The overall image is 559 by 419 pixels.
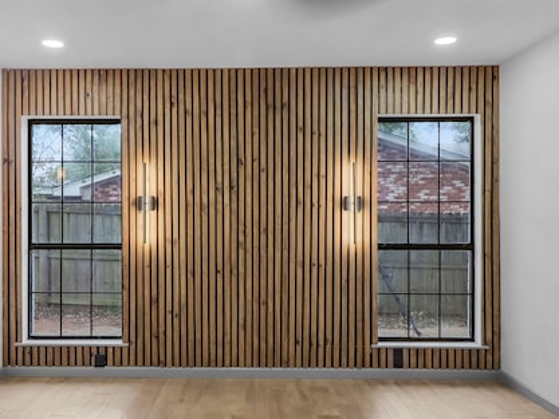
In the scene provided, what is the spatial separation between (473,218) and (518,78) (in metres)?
1.31

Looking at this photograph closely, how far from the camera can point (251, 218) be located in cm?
529

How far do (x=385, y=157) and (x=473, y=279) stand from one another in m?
1.42

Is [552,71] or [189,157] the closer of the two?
[552,71]

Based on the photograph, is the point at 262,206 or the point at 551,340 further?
the point at 262,206

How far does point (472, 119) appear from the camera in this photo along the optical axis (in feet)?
18.1

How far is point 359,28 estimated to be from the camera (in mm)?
4244

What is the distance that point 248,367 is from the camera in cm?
523

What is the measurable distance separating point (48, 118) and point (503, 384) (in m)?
4.84

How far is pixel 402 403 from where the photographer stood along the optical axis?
14.9ft

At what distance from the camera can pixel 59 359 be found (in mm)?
5182

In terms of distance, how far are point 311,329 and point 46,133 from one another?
3157mm

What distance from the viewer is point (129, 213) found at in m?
5.24

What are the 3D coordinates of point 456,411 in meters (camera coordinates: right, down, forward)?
(1.35, 1.55, 4.39)

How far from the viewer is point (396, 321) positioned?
5552 millimetres

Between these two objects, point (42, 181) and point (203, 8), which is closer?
point (203, 8)

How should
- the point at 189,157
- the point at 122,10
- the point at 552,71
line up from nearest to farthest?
1. the point at 122,10
2. the point at 552,71
3. the point at 189,157

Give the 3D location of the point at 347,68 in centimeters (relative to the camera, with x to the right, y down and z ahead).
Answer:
(63, -130, 534)

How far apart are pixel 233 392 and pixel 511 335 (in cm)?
249

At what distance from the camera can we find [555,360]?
4381 mm

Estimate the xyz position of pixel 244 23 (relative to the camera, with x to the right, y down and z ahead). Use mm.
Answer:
(-252, -1327, 4074)

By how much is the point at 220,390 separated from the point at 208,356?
471mm

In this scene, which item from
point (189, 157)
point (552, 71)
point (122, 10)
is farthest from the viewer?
point (189, 157)
